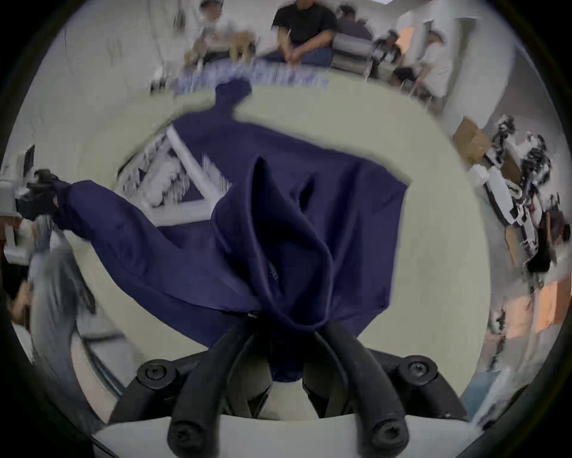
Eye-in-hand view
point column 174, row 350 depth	129 mm
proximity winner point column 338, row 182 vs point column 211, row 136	Point column 338, row 182
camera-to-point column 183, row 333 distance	131 mm
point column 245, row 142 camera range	229 mm
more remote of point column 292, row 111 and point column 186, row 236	Point column 292, row 111
